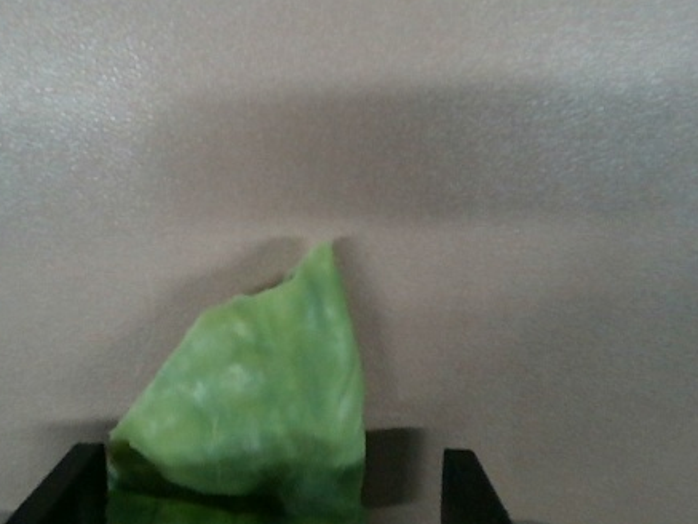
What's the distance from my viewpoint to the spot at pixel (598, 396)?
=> 16.2 cm.
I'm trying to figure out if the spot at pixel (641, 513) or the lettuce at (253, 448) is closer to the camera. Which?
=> The lettuce at (253, 448).
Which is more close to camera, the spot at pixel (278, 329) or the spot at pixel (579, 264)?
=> The spot at pixel (278, 329).
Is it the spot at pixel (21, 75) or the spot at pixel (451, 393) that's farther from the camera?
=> The spot at pixel (451, 393).
